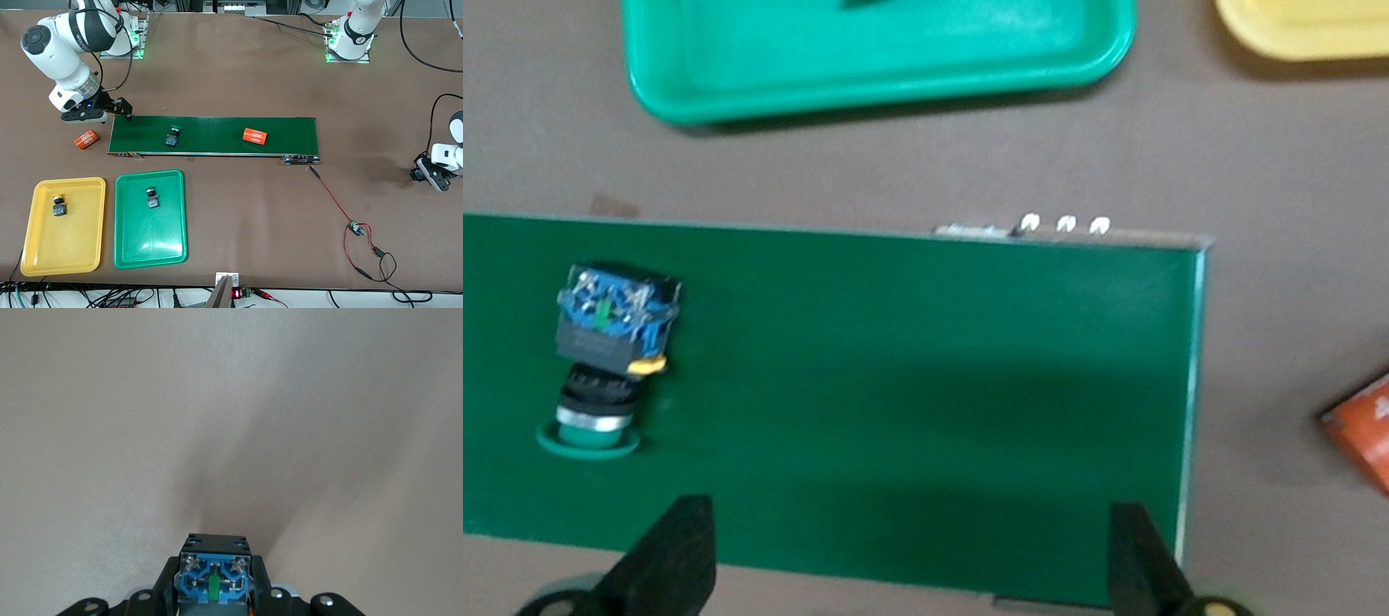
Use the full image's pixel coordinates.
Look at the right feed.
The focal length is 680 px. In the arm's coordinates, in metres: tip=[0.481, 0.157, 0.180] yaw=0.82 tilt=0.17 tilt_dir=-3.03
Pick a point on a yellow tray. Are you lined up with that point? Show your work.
Yellow tray: pixel (1374, 11)
Where the gripper would land: (969, 414)
Gap right in the image ≈ 0.189 m
Gap up in the image ≈ 0.180 m
Image right, in the arm's axes = (cos(yaw), sin(yaw)) = (cos(0.82), sin(0.82)) = (0.682, 0.731)
Image up, in the arm's axes = (-sin(yaw), cos(yaw)) = (-0.731, 0.682)
Move = gap right × image right + gap up × image up = 0.189 × (0.682, 0.731) + 0.180 × (-0.731, 0.682) = (-0.003, 0.261) m
Target = tip + move = (0.481, 0.157) + (-0.003, 0.261) = (0.478, 0.418) m
Distance to move = √((-0.003)² + 0.261²) = 0.261 m
Lined up (within 0.02 m)? 0.261 ≥ 0.02, so no
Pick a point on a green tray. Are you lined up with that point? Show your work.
Green tray: pixel (975, 42)
Where the gripper would land: (969, 414)
Gap right in the image ≈ -0.002 m
Gap up in the image ≈ 0.175 m
Image right, in the arm's axes = (cos(yaw), sin(yaw)) = (cos(0.82), sin(0.82)) = (0.682, 0.731)
Image up, in the arm's axes = (-sin(yaw), cos(yaw)) = (-0.731, 0.682)
Move = gap right × image right + gap up × image up = -0.002 × (0.682, 0.731) + 0.175 × (-0.731, 0.682) = (-0.129, 0.118) m
Target = tip + move = (0.481, 0.157) + (-0.129, 0.118) = (0.352, 0.275) m
Distance to move = √((-0.129)² + 0.118²) = 0.175 m
Lined up (within 0.02 m)? 0.175 ≥ 0.02, so no
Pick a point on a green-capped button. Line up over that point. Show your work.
Green-capped button: pixel (608, 357)
Where the gripper would land: (969, 414)
Gap right in the image ≈ -0.148 m
Gap up in the image ≈ 0.026 m
Image right, in the arm's axes = (cos(yaw), sin(yaw)) = (cos(0.82), sin(0.82)) = (0.682, 0.731)
Image up, in the arm's axes = (-sin(yaw), cos(yaw)) = (-0.731, 0.682)
Move = gap right × image right + gap up × image up = -0.148 × (0.682, 0.731) + 0.026 × (-0.731, 0.682) = (-0.120, -0.090) m
Target = tip + move = (0.481, 0.157) + (-0.120, -0.090) = (0.361, 0.067) m
Distance to move = √((-0.120)² + (-0.090)²) = 0.150 m
Lined up to begin with (within 0.02 m)? 0.150 ≥ 0.02, so no
